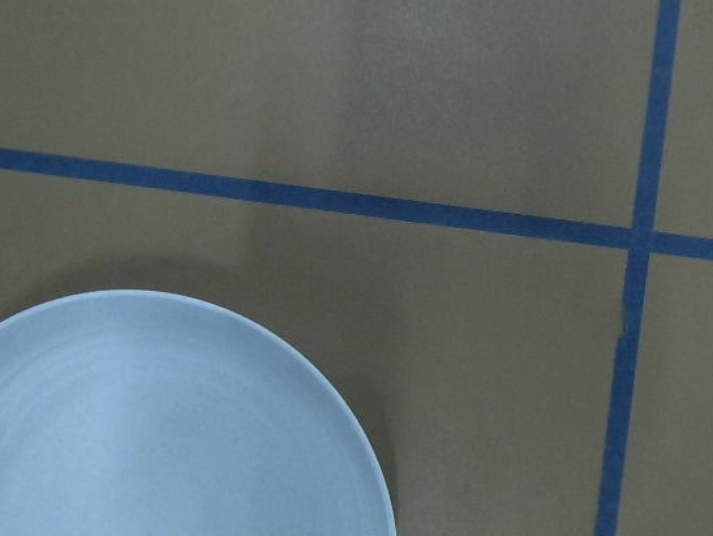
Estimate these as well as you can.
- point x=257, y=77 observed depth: 29.1 centimeters
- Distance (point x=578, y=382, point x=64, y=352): 23.7 centimeters
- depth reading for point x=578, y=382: 27.9 centimeters
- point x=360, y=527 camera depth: 26.9 centimeters
